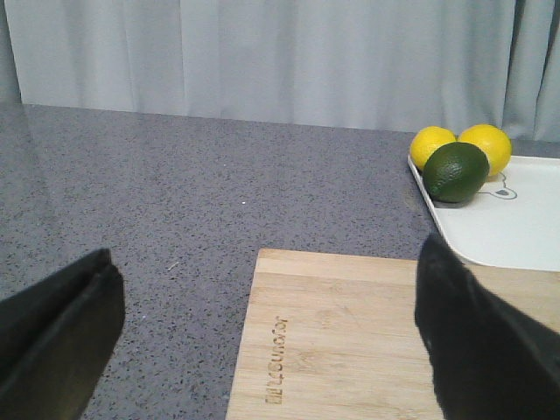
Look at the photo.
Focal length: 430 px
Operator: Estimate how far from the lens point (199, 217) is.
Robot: 46.7 centimeters.
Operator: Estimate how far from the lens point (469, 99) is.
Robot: 69.3 centimeters.
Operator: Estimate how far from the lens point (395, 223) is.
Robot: 47.1 centimeters.
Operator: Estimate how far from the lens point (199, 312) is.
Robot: 34.4 centimeters.
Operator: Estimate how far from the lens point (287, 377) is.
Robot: 27.5 centimeters.
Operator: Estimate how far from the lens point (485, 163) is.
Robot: 48.5 centimeters.
